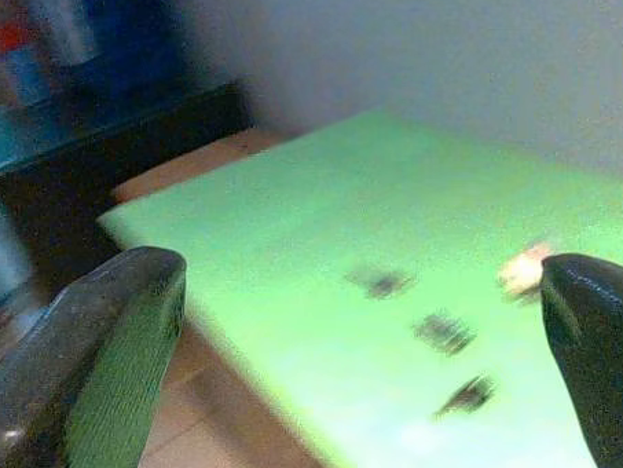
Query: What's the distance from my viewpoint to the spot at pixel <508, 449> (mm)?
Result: 348 mm
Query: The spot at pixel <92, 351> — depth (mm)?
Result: 68 mm
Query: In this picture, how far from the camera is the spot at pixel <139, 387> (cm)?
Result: 8.3 cm
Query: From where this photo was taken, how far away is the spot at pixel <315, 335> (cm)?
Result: 45.9 cm
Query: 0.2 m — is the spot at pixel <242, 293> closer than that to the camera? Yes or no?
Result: no
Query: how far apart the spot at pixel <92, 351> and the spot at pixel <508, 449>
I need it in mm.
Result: 339 mm
